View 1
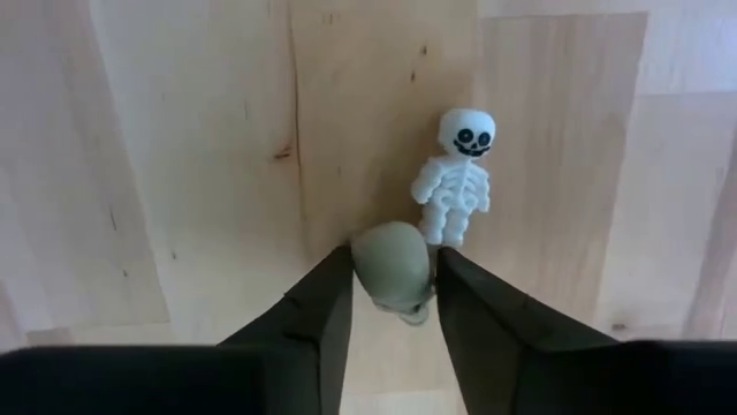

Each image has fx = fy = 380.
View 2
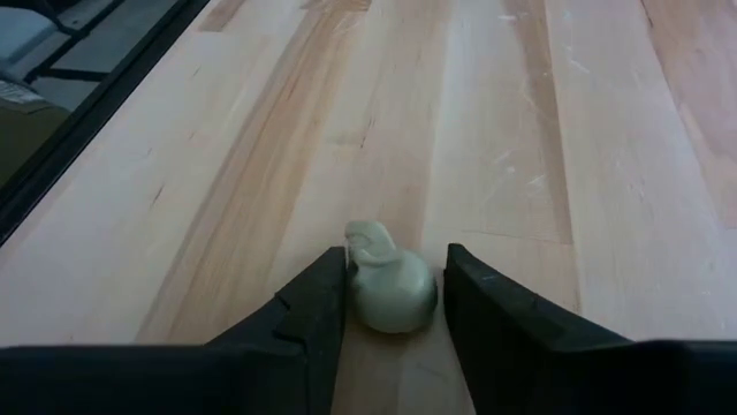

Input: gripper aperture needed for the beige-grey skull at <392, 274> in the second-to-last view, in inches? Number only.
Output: 0.7
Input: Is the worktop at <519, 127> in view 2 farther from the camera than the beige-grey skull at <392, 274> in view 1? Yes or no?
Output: yes
